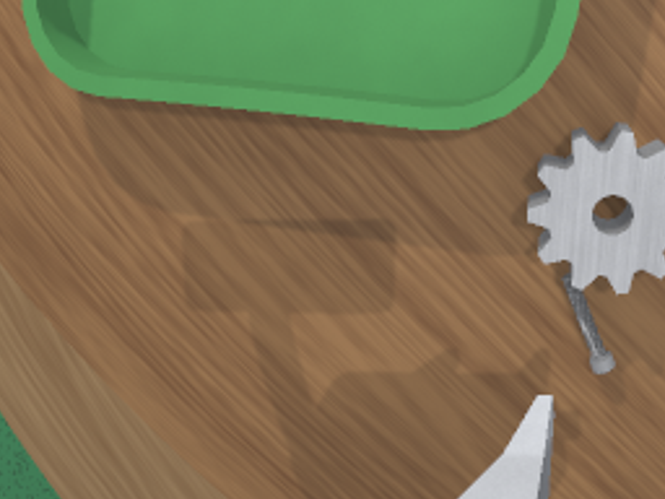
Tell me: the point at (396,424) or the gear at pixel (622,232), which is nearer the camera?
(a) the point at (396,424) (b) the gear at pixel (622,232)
b
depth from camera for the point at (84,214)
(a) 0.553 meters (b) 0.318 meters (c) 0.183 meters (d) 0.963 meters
b
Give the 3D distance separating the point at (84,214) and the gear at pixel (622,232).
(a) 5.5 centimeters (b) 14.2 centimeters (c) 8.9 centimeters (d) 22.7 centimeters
d
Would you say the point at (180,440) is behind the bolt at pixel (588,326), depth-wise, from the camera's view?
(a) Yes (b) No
a
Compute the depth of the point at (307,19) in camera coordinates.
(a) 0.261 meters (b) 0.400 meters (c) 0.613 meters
a
